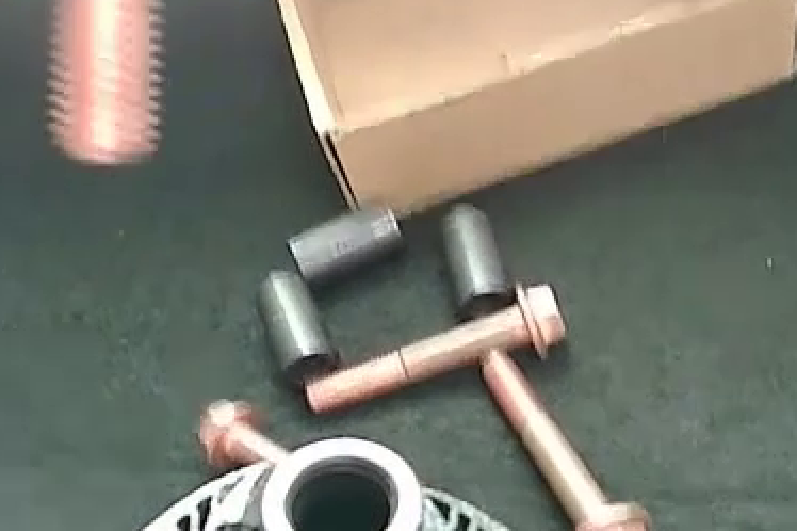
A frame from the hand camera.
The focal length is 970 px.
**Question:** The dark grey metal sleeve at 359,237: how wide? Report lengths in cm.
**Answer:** 1.8 cm.

